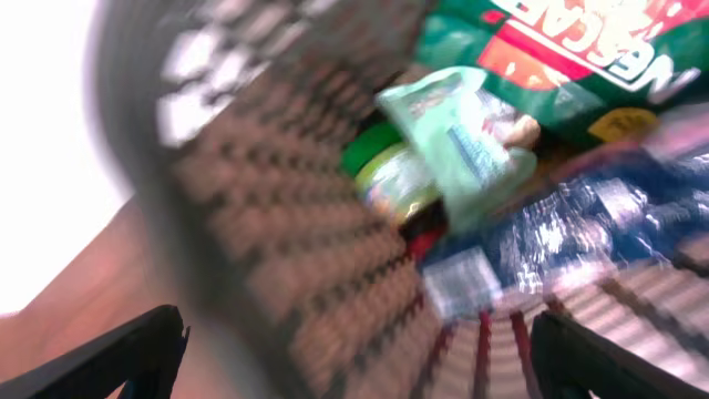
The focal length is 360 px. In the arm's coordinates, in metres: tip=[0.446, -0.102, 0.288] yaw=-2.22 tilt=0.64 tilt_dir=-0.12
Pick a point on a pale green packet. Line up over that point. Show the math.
Pale green packet: at (437, 110)
Going straight down, the gripper lands at: (437, 268)
Offset right in the picture: about -0.002 m
Offset up in the picture: about 0.119 m
Picture right, in the arm's axes = (cos(yaw), sin(yaw)) = (cos(-2.22), sin(-2.22)) = (-0.605, -0.797)
Picture up, in the arm's axes = (-sin(yaw), cos(yaw)) = (0.797, -0.605)
Move = offset right * picture right + offset up * picture up = -0.002 * (-0.605, -0.797) + 0.119 * (0.797, -0.605) = (0.096, -0.070) m
New position = tip + move = (0.446, -0.102) + (0.096, -0.070) = (0.542, -0.172) m
Distance to move = sqrt(0.096^2 + (-0.070)^2) = 0.119 m
Lined up already (within 0.02 m)? 0.119 >= 0.02, so no
